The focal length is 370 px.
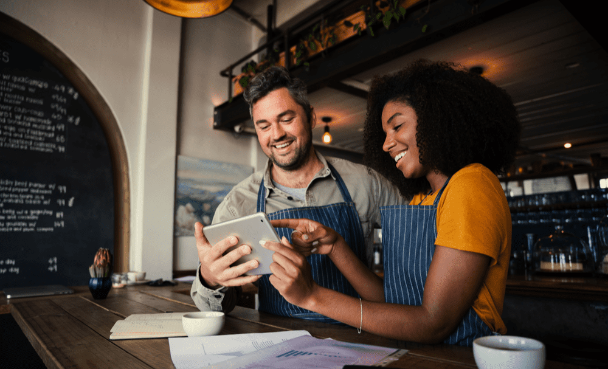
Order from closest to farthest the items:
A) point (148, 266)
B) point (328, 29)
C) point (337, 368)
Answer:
1. point (337, 368)
2. point (328, 29)
3. point (148, 266)

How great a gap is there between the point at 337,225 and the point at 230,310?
0.54 metres

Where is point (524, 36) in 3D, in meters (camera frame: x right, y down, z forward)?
(1.78, -1.19, 2.98)

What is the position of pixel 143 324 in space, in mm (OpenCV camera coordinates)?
(-503, 439, 1153)

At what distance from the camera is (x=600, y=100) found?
459cm

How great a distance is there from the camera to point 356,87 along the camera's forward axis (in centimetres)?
407

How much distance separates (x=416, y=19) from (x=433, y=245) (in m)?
2.17

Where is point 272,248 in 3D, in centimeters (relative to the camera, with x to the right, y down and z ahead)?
(-8, 17, 95)

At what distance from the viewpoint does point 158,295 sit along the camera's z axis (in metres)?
1.90

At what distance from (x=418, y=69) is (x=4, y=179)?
3.65 meters

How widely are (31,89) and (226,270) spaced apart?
3568mm

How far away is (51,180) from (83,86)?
3.35 ft

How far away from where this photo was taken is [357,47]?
309cm

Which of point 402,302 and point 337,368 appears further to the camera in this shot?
point 402,302

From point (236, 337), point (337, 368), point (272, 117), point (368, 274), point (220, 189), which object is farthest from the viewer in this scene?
point (220, 189)

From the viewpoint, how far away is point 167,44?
4387 mm

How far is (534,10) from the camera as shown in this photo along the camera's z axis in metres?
2.63

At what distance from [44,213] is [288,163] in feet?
9.77

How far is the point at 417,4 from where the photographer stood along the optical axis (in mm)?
2631

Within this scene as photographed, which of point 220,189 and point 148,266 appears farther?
point 220,189

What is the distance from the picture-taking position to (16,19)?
3.44 metres

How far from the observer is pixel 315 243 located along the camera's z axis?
125 cm

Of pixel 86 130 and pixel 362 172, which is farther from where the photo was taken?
pixel 86 130
